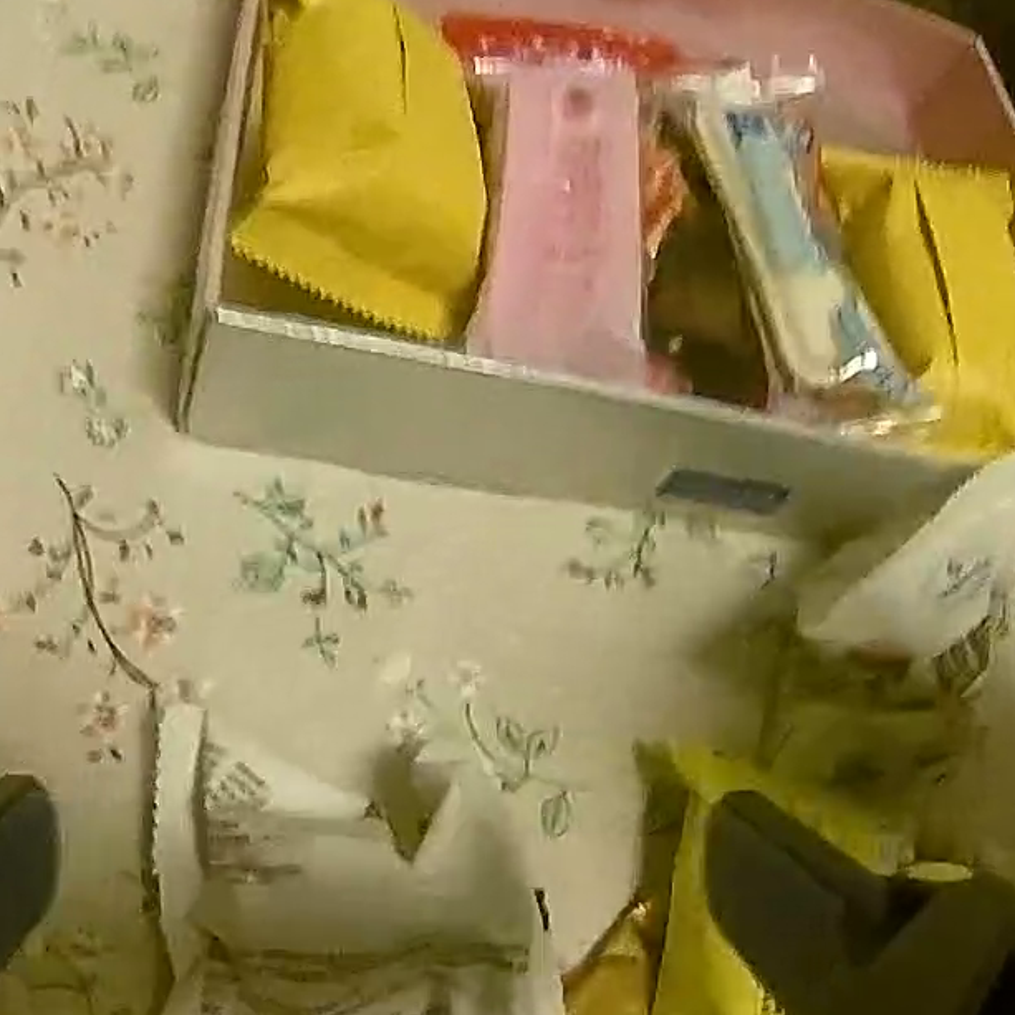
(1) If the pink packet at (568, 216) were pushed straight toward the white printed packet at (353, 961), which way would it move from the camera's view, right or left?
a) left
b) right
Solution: a) left
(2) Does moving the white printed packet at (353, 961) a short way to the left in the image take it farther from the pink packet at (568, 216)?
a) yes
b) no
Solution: a) yes
